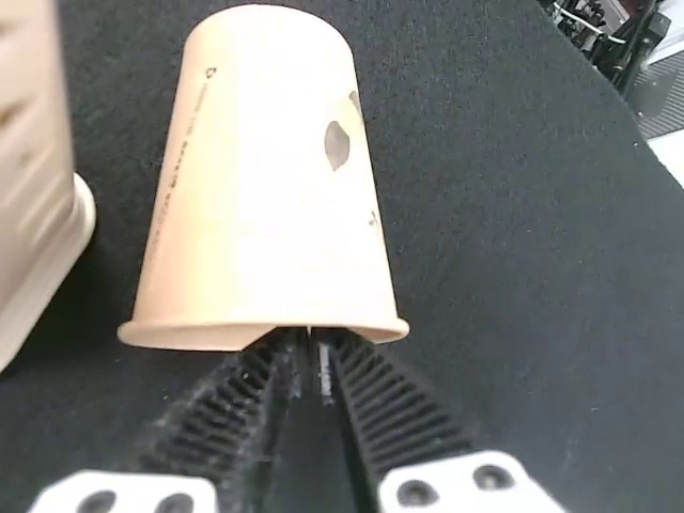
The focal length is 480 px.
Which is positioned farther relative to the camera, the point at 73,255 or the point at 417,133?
the point at 417,133

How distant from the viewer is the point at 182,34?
0.531ft

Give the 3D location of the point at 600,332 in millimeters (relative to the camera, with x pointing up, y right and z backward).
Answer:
(-36, 117, -229)

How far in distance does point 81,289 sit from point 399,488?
11.4 cm

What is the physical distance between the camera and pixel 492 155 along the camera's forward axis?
0.687 ft

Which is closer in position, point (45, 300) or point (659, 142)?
point (45, 300)

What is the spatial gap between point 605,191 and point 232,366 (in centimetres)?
20.5

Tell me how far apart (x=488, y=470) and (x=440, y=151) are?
143mm

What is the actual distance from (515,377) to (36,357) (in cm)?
17.6

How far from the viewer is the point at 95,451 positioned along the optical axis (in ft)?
0.466

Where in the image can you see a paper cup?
(273, 182)

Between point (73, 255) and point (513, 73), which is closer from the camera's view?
point (73, 255)

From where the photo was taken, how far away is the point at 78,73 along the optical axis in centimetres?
14.9

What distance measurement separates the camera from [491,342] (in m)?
0.203

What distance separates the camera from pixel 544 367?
21.4cm

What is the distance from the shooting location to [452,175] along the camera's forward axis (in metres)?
0.200

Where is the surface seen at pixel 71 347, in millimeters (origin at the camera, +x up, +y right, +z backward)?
(-27, -83, -142)

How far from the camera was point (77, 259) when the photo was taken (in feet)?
0.474
